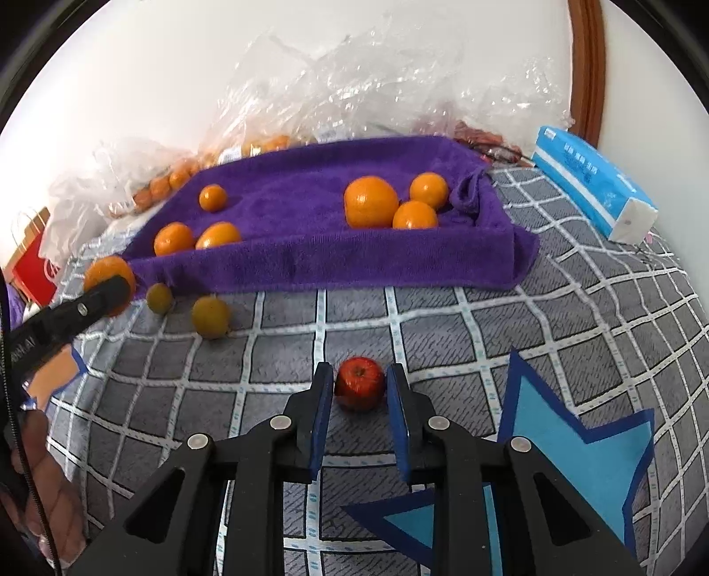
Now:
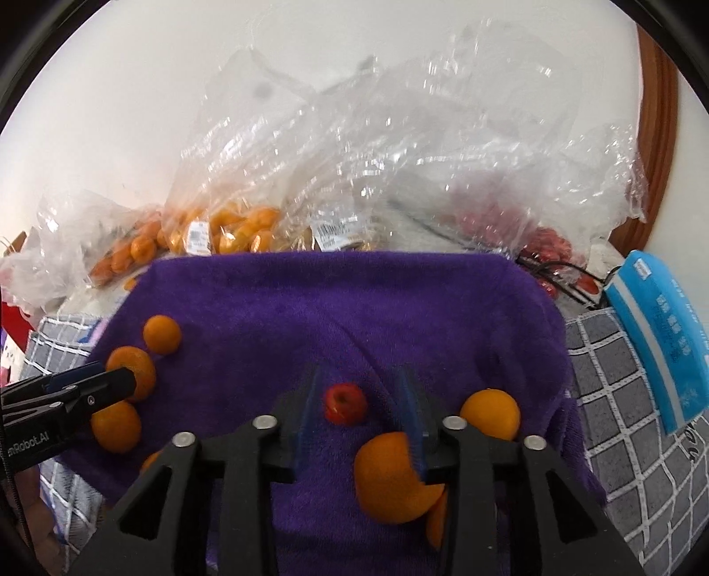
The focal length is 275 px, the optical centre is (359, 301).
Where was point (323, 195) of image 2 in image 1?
[320, 115]
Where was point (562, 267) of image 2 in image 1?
[493, 147]
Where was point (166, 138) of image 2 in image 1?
[197, 100]
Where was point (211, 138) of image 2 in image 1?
[241, 91]
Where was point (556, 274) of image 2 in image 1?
[490, 151]
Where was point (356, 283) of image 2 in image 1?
[345, 158]
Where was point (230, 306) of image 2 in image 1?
[261, 183]
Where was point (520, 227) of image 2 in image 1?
[453, 121]
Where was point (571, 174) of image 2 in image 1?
[503, 96]
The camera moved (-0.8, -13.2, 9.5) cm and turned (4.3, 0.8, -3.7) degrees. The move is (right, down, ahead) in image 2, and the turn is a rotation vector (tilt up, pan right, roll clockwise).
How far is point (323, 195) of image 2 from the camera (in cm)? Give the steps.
Same point in image 1: (320, 115)
Lens distortion: too large to triangulate
Estimated depth ≈ 22.3 cm
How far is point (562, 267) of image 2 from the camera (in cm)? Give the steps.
Same point in image 1: (493, 147)
Lens distortion: too large to triangulate
Estimated depth ≈ 20.4 cm
